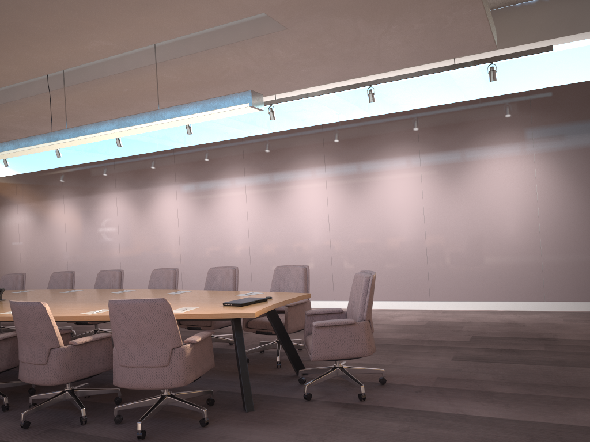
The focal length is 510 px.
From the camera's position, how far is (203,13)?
402cm

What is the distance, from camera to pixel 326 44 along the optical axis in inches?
192

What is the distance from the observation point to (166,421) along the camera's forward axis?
3.76 metres

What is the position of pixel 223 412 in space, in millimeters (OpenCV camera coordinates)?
(-543, 1453, 3864)

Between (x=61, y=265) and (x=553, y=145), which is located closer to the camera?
(x=553, y=145)

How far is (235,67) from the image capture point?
17.6 feet

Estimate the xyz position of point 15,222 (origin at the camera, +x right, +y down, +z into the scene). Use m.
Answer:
(-6.52, 0.03, 11.91)

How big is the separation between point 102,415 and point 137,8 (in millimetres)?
3145

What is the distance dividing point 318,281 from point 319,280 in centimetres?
3

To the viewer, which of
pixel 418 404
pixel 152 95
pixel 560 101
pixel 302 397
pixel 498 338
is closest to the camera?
pixel 418 404

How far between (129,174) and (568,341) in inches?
325

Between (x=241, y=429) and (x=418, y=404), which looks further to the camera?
(x=418, y=404)

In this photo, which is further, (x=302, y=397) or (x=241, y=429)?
(x=302, y=397)

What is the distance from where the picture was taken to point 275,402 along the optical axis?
4020 millimetres

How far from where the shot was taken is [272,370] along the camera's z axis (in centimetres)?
492

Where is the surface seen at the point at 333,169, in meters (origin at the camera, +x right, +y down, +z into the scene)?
(0.63, -0.84, 8.35)

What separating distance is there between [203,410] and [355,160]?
5.38 meters

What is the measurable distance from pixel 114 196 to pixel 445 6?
8.11 m

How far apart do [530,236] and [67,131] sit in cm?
599

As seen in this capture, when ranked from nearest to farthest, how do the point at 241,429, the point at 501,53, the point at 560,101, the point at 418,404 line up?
the point at 241,429 → the point at 418,404 → the point at 560,101 → the point at 501,53

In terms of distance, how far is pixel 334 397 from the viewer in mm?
4034

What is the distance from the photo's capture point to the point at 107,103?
648cm

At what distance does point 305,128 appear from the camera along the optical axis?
8561 mm
